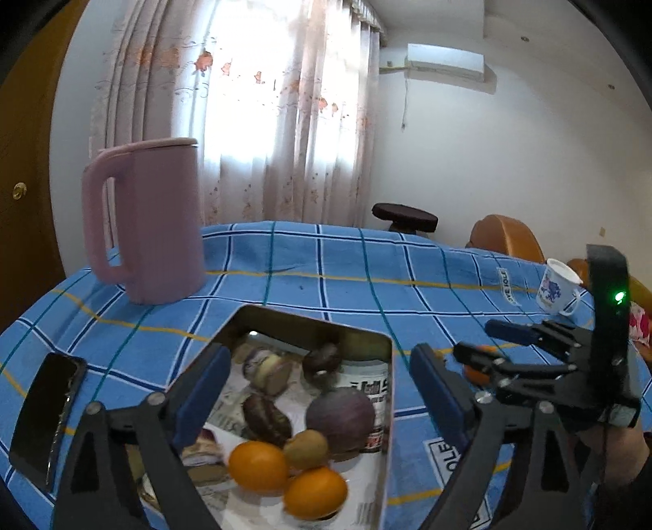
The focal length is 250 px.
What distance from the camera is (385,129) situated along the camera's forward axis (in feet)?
7.223

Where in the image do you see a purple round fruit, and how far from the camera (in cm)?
(340, 414), 13.9 cm

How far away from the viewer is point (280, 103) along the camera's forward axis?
3.688ft

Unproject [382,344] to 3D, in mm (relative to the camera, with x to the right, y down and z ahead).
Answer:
(59, 60, 218)

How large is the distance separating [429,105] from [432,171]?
723mm

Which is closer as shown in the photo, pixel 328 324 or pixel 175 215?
pixel 328 324

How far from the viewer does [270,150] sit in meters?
1.241

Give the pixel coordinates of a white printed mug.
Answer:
[558, 288]

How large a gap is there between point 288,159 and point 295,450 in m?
1.398

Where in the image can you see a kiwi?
(306, 449)

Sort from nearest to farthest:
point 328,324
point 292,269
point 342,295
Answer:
point 328,324 → point 342,295 → point 292,269

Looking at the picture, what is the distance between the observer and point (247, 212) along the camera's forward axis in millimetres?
1206

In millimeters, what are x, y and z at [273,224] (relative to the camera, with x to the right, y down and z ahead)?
(-82, -99, 436)

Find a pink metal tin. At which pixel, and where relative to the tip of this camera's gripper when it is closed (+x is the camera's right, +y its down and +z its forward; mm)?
(369, 337), offset (46, 19, 89)

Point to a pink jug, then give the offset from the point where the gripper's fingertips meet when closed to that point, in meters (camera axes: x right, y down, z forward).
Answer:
(149, 222), offset (-0.206, -0.103, 0.116)

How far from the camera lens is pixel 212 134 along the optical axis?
86.3cm

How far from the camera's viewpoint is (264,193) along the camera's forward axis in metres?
1.358

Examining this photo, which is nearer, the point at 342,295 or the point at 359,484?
the point at 359,484

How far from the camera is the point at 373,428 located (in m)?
0.144

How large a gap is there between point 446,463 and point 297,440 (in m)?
0.126

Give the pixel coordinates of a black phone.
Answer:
(45, 412)

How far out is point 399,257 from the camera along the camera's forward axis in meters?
0.419

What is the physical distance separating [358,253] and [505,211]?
2.434m
